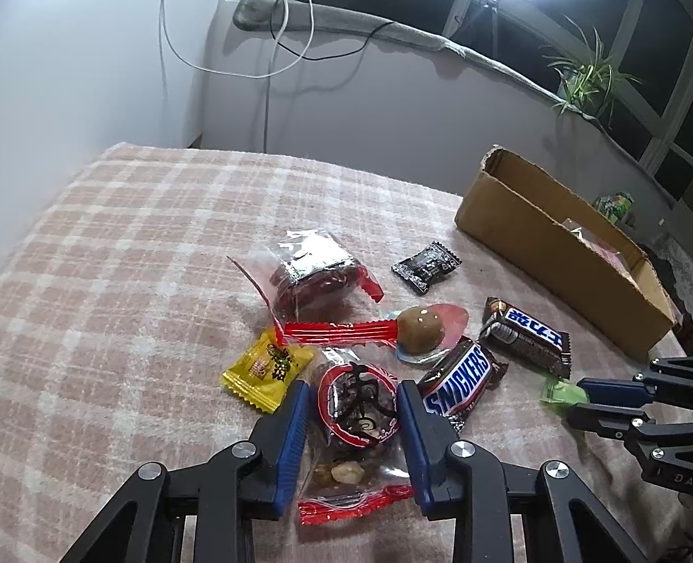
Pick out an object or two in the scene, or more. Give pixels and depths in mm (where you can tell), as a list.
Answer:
- round brown candy (419,328): 165 mm
- small black sachet (426,266): 215 mm
- clear red-sealed nut packet (353,429)

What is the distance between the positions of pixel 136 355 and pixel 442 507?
14.3 centimetres

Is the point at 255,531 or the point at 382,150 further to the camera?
the point at 382,150

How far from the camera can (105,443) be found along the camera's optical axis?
93 mm

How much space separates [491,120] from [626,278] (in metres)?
0.580

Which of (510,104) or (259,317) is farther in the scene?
(510,104)

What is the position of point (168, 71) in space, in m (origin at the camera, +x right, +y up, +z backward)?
(-0.278, 0.337, -0.363)

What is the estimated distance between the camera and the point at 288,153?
684mm

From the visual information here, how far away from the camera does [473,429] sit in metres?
0.142

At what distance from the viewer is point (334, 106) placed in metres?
0.612

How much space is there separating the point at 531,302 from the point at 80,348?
31.6cm

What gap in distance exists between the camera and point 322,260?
0.162 m

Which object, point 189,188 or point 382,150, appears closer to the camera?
point 189,188

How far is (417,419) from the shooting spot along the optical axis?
88mm

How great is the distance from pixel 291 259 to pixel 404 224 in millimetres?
135

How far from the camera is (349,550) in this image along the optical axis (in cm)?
9.1

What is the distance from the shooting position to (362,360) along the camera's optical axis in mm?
120

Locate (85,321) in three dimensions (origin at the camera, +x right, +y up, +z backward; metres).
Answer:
(-0.141, -0.018, -0.129)
